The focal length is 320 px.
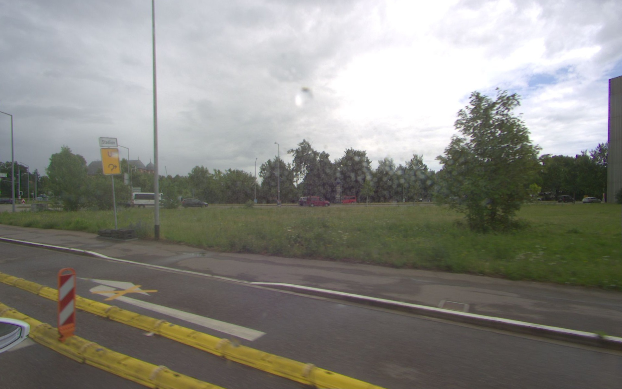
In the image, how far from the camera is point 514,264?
20.3 feet

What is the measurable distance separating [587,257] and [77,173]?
1427 inches

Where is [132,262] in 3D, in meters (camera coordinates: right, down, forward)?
(-4.39, 1.47, 7.79)

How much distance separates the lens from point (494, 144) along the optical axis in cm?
1281

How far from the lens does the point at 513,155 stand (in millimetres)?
11423

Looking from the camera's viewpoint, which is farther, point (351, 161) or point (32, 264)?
point (351, 161)

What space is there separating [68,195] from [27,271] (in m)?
27.0

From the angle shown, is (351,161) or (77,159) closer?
(77,159)

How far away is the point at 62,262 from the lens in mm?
7666

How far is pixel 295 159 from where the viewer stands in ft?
168

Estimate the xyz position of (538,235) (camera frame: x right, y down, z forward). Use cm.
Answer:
(776, 116, 1086)

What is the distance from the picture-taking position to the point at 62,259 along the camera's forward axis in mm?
8077

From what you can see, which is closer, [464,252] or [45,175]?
[464,252]

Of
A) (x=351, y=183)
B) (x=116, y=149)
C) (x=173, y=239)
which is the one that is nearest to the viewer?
(x=173, y=239)

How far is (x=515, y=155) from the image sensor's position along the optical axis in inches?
443

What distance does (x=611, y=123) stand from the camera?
61.5 meters

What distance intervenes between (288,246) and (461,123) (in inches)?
332

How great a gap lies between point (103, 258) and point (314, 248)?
18.2ft

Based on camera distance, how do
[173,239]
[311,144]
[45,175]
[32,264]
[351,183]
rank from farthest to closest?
[351,183] → [311,144] → [45,175] → [173,239] → [32,264]

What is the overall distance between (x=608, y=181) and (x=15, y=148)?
99861 millimetres

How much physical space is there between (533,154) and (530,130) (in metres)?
1.50

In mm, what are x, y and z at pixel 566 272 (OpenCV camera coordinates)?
(4633, 1256, 5776)

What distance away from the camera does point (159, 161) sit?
10.9m
